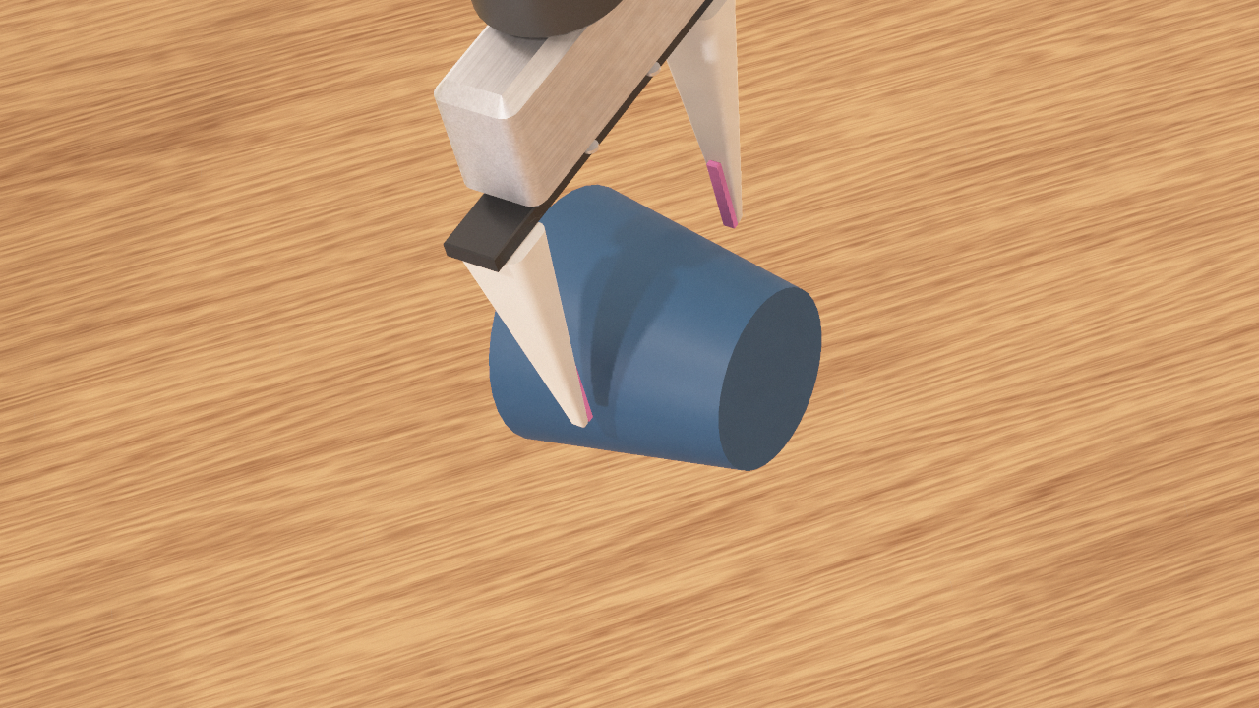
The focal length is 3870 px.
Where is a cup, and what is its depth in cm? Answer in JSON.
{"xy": [664, 341], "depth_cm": 117.0}
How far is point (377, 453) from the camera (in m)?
2.35
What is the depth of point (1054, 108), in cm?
254.9
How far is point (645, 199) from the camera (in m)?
2.49
